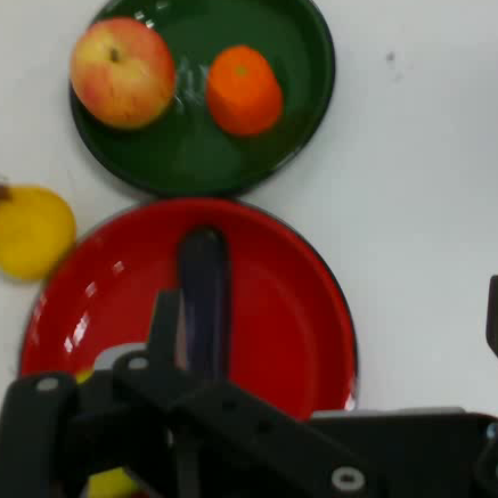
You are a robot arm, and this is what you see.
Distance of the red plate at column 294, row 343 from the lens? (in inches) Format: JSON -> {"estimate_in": 20.1}
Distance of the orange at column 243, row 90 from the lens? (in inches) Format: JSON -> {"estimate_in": 20.9}
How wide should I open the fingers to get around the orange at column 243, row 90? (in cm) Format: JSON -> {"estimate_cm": 5.7}
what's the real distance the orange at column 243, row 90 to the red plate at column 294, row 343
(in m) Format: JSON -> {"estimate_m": 0.197}
